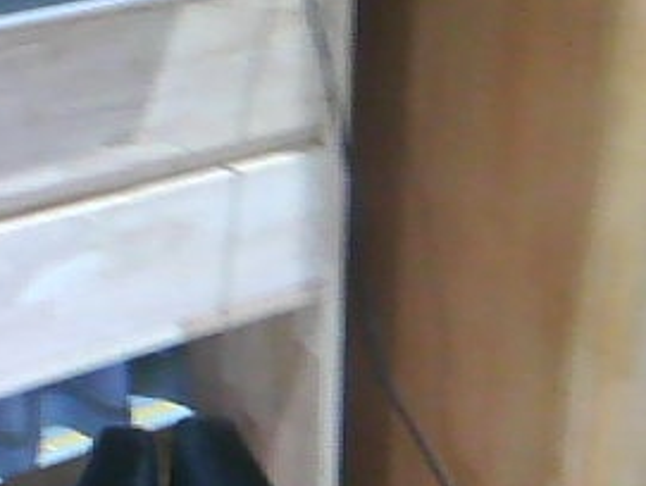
| range to pixel <609, 208> | 100.7 centimeters |
| camera range to pixel <282, 239> | 104.5 centimeters |
| pixel <289, 263> observed depth | 105.9 centimeters |
| pixel <177, 136> range from camera | 94.8 centimeters |
| pixel <640, 375> depth value | 113.0 centimeters |
